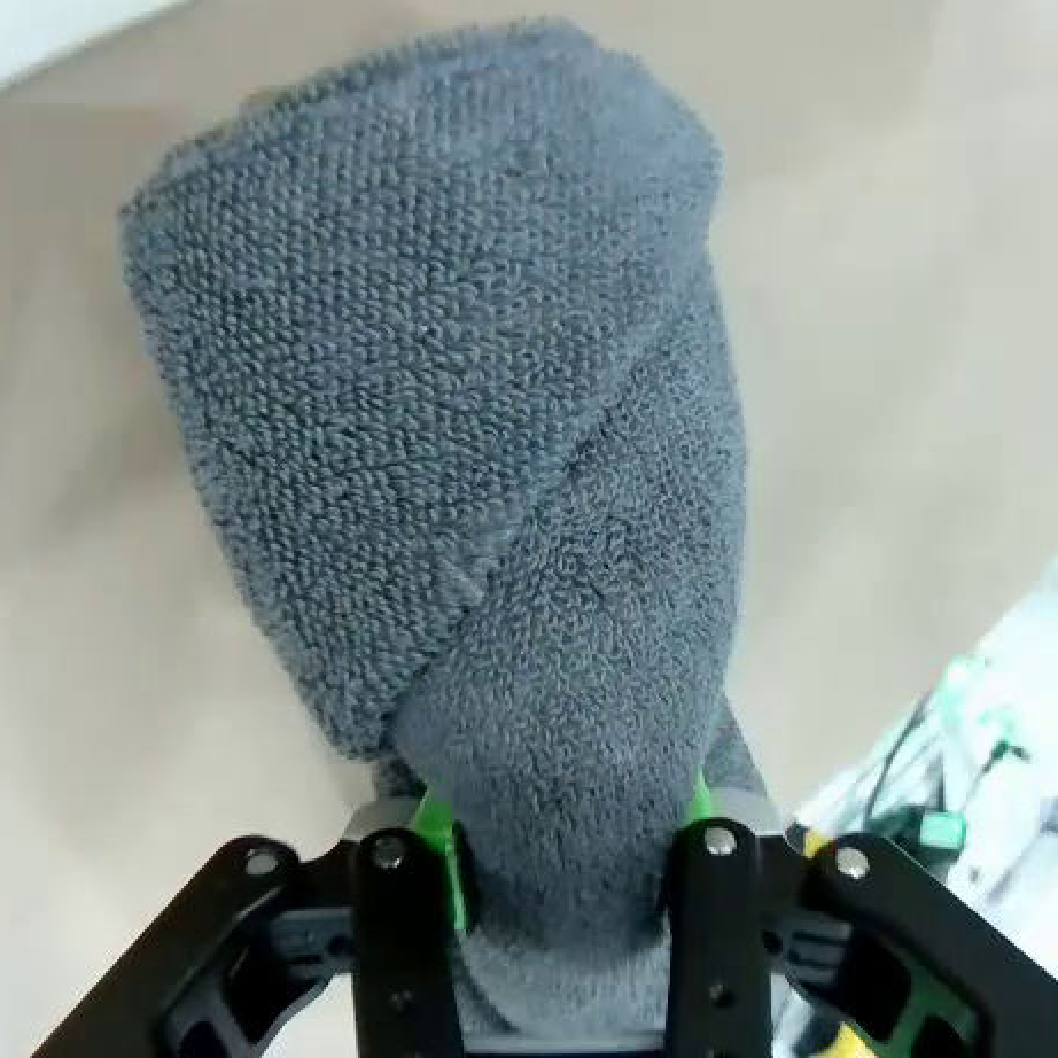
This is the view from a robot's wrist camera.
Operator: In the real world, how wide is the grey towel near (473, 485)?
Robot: 7.3 centimetres
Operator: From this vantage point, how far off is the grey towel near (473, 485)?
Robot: 10.2 centimetres
